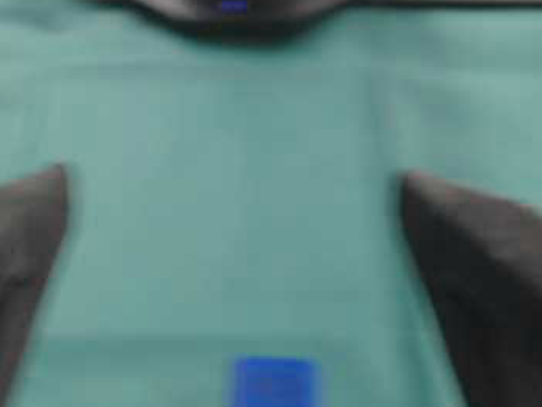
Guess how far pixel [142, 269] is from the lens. Depth: 0.544 metres.
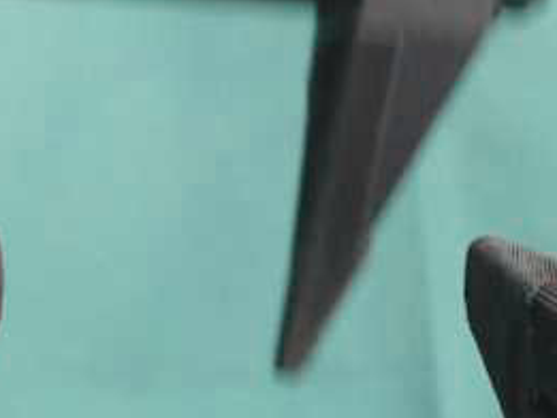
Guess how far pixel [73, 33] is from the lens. Depth: 0.562 metres.
